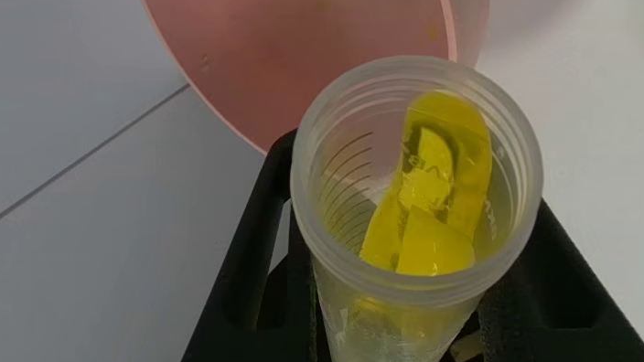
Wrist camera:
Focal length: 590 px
Range to the spot at pixel (x=617, y=288)?

29cm

For this image, determine the depth of the spot at pixel (x=123, y=332).

54cm

How much distance separates the camera from the spot at pixel (x=234, y=289)?

9cm

